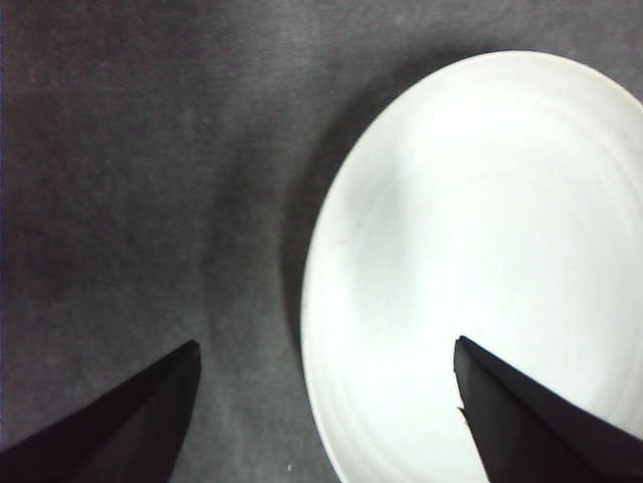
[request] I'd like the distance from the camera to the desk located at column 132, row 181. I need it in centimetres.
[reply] 15.7cm
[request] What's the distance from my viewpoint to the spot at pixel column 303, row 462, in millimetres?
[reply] 176mm
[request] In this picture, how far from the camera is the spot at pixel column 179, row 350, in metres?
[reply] 0.113m
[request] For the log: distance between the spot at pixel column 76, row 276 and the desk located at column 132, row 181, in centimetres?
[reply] 3.6cm
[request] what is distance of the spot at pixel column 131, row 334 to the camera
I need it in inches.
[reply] 6.1in
